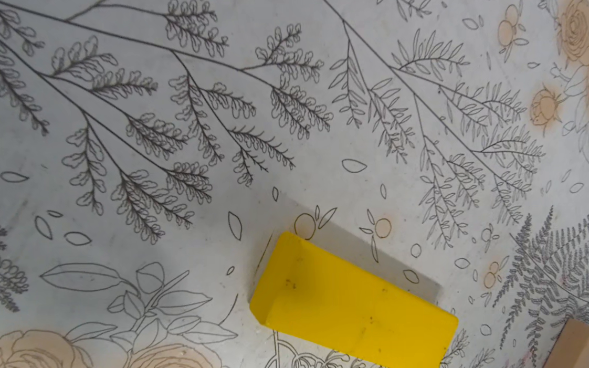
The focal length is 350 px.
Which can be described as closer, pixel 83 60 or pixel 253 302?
pixel 83 60

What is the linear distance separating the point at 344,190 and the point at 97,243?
8.6cm

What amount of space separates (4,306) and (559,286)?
0.265 m

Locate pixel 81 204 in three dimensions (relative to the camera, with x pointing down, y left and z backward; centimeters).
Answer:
(0.6, 6.0, -9.7)

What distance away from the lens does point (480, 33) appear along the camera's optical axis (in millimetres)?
158

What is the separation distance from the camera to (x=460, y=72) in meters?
0.156

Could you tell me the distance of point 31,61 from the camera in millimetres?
89

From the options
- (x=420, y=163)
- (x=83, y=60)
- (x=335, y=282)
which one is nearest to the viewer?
(x=83, y=60)

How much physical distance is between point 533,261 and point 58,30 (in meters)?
0.230

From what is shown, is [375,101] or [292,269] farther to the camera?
[375,101]

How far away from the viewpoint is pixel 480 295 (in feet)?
0.591

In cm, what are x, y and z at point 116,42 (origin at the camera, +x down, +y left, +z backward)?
(-3.5, 4.8, -9.8)

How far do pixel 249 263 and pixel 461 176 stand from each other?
10.3 centimetres

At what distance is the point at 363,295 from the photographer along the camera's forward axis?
127mm

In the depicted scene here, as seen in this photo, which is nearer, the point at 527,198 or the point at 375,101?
the point at 375,101

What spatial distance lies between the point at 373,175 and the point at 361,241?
0.025m

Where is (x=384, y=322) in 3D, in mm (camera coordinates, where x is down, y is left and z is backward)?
(50, -34, -133)

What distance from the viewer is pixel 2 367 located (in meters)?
0.091

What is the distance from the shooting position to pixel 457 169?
16.2 centimetres

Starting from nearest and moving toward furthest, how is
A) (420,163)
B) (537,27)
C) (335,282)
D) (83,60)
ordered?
(83,60), (335,282), (420,163), (537,27)

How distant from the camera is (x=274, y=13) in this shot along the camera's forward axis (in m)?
0.117

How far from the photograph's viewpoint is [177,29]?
10.4 centimetres

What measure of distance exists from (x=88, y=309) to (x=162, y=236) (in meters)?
0.029
